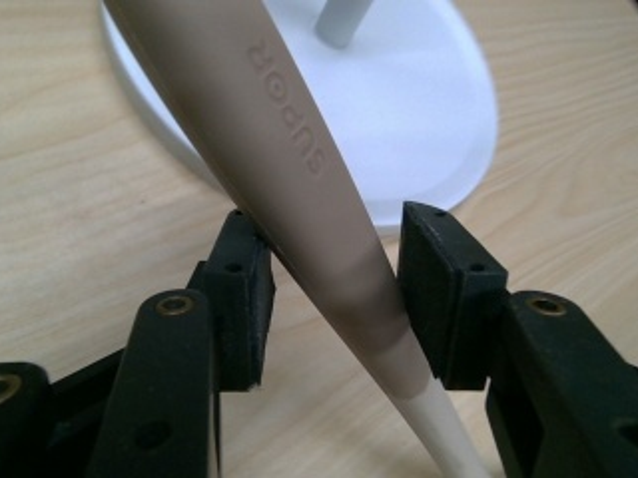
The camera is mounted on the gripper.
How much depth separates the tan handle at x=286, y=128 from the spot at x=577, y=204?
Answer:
Around 0.196 meters deeper.
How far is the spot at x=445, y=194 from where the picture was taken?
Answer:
It's 0.207 meters away.
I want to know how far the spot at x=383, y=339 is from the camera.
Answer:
Somewhere near 0.102 meters.
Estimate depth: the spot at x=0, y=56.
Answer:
Roughly 0.153 meters from the viewpoint.
